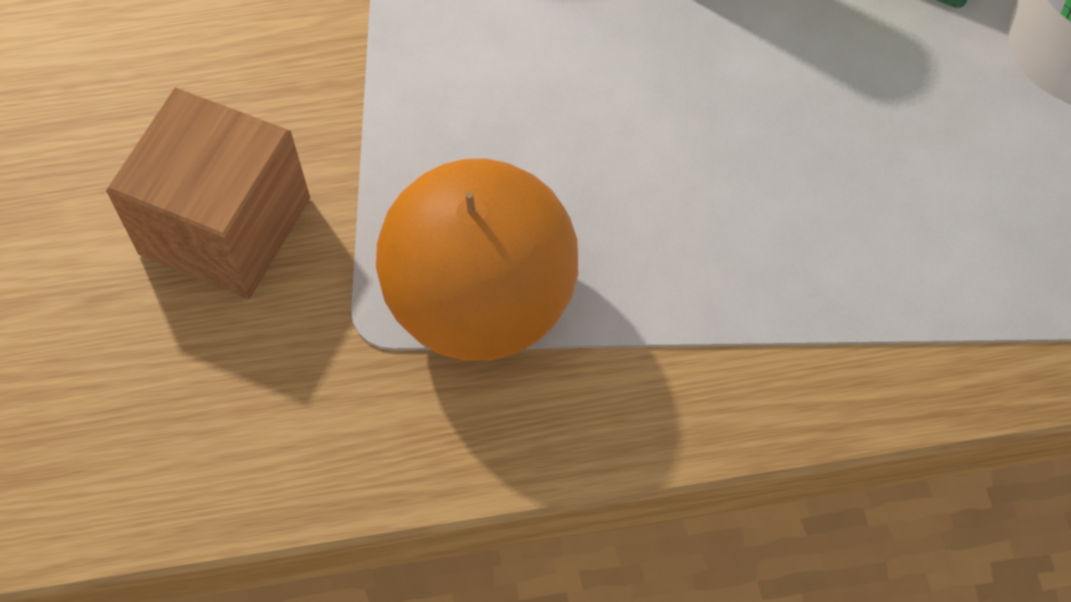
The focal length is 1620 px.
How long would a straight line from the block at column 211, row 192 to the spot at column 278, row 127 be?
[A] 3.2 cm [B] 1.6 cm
A
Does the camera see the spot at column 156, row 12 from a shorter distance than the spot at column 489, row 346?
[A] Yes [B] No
B
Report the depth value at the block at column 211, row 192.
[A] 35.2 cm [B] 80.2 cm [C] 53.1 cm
C
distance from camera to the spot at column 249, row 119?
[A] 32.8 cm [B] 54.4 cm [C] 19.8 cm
B
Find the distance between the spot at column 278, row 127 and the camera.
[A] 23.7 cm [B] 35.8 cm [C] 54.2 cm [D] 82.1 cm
C
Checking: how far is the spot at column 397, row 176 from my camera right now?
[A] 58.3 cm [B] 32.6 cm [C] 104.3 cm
A
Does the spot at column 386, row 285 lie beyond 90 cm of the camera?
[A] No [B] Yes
A
